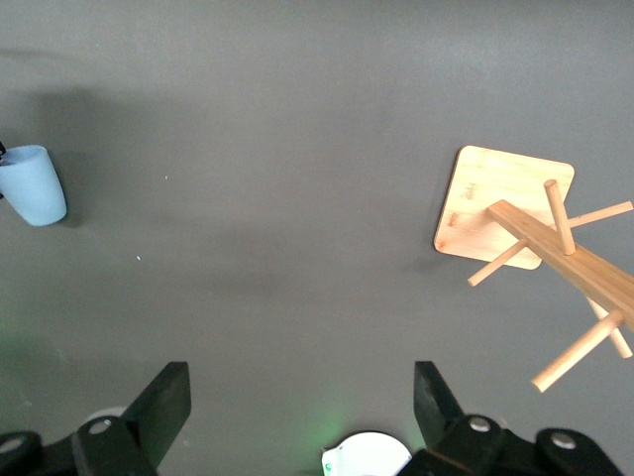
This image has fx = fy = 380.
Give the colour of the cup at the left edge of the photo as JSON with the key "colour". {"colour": "light blue"}
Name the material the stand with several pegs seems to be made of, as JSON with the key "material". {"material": "wood"}
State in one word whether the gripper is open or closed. Open
How far back from the lens is the rack at 540,229 in centimeters? No need to be exact. Use a full sentence. The camera sees the rack at 540,229 at a depth of 41 cm.
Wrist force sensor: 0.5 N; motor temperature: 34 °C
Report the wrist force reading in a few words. 0.5 N
So how far away from us is the cup at 31,185 in this picture in centimeters? No need to be exact. Use a full sentence. Judging by eye, the cup at 31,185 is 58 cm from the camera.
